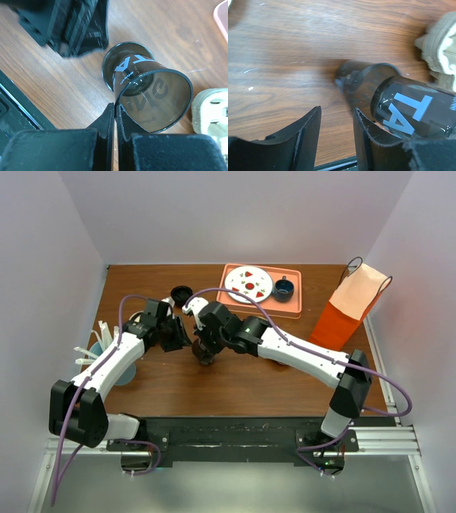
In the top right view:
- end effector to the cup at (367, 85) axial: 3.4 cm
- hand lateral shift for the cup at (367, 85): right 3.6 cm
